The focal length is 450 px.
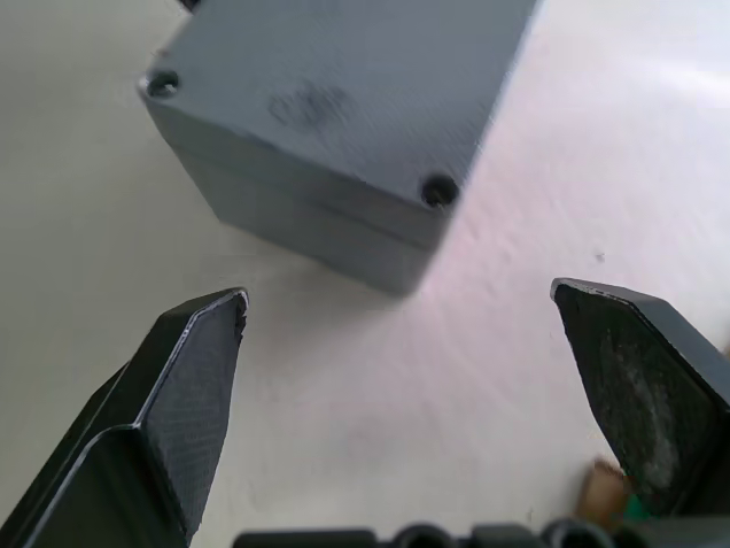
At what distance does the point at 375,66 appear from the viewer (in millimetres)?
93

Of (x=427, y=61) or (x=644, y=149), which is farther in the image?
(x=644, y=149)

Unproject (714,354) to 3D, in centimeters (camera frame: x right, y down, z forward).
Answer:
(5.1, 1.2, 6.4)

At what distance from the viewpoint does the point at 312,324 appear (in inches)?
5.09

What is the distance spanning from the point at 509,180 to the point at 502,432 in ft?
0.26

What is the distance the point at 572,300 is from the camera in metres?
0.10

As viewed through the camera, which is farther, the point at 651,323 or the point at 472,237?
the point at 472,237

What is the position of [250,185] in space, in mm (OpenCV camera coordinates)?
(-27, -21, 105)

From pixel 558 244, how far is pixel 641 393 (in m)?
0.08

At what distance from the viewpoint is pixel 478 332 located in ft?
0.43

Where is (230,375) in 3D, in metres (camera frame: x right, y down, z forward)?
(-0.027, 0.021, 0.091)

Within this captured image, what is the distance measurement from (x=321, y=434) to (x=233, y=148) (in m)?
0.07

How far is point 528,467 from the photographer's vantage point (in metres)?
0.12

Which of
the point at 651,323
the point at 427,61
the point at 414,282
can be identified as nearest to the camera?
the point at 651,323

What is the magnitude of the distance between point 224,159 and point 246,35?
26mm

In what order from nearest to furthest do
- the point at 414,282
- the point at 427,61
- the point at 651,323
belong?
the point at 651,323 → the point at 427,61 → the point at 414,282

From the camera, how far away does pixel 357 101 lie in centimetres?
9.0

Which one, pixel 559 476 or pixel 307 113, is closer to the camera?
pixel 307 113

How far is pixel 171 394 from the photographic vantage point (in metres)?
0.07

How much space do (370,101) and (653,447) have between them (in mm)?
79

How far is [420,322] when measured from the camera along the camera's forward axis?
0.431 feet

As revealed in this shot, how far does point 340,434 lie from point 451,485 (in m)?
0.03

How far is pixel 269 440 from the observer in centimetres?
11.7
